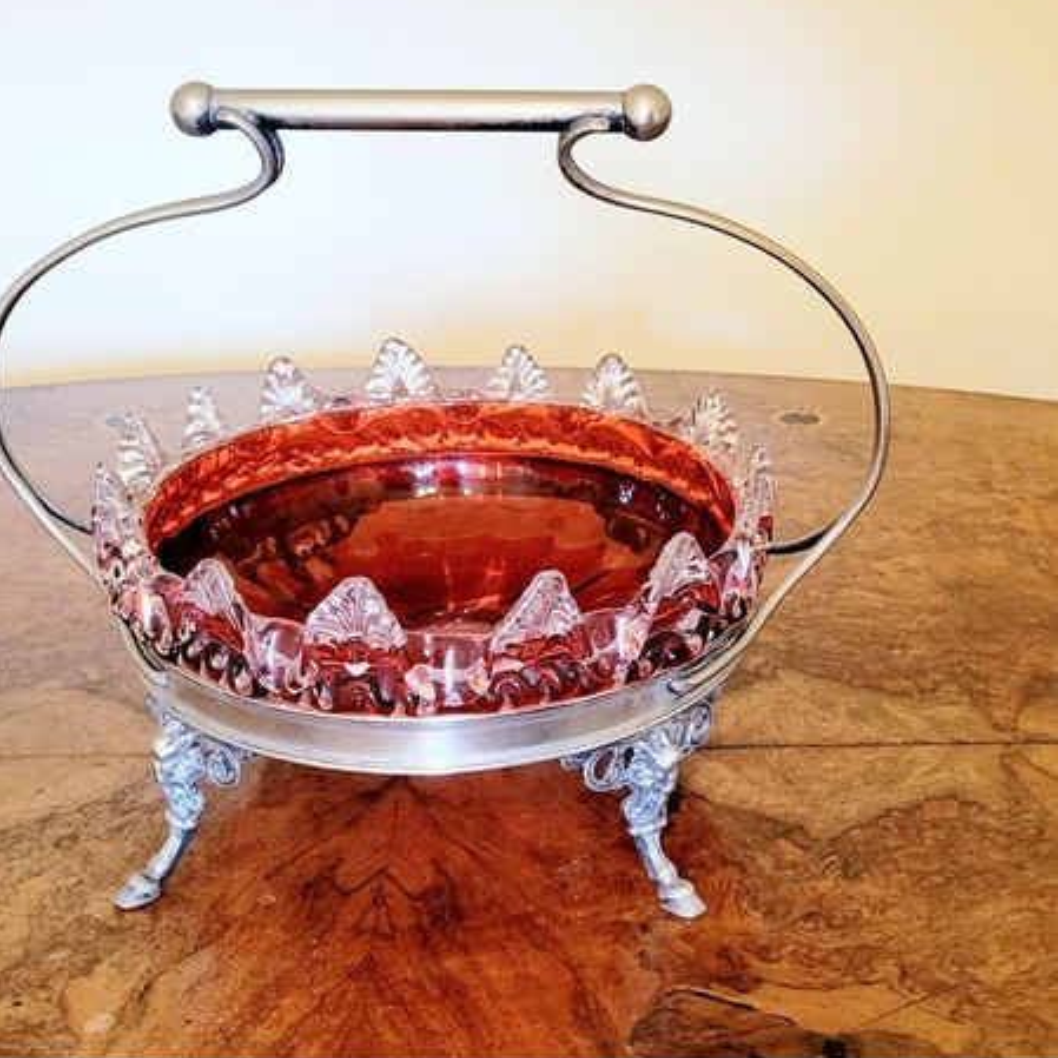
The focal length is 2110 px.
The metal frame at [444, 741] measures 239 mm across.
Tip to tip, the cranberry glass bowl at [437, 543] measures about 232 mm.
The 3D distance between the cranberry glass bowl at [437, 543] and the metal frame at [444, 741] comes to 158 mm.
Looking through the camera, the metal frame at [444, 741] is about 600 mm away.
